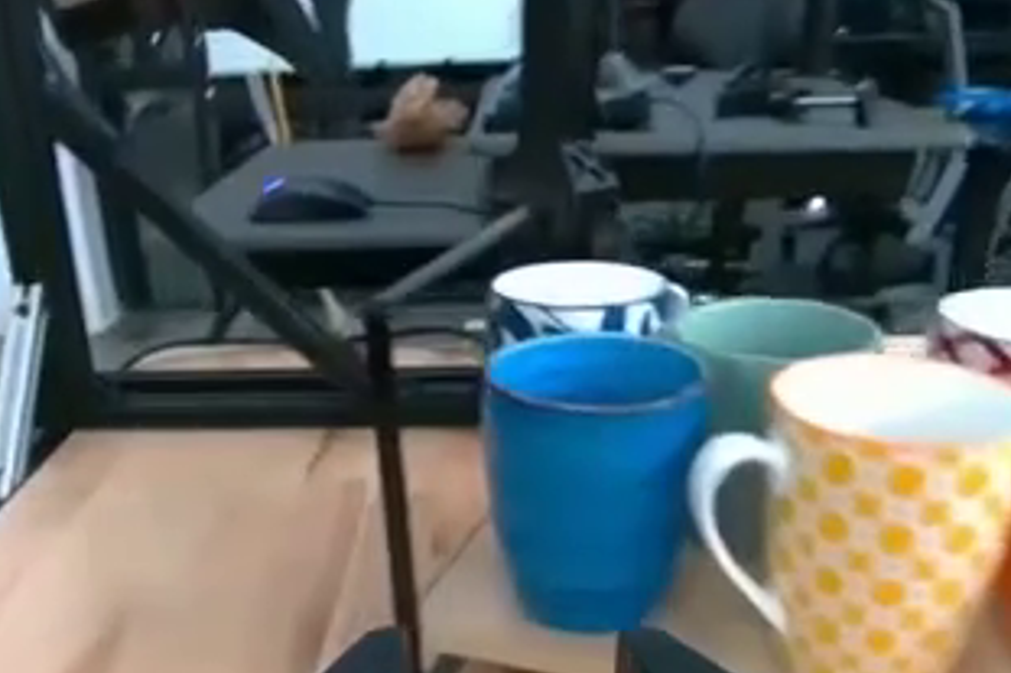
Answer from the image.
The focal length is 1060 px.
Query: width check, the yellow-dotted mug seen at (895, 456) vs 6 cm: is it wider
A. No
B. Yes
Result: B
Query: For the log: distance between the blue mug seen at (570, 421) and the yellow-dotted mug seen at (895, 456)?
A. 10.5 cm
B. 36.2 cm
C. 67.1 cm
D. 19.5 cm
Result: A
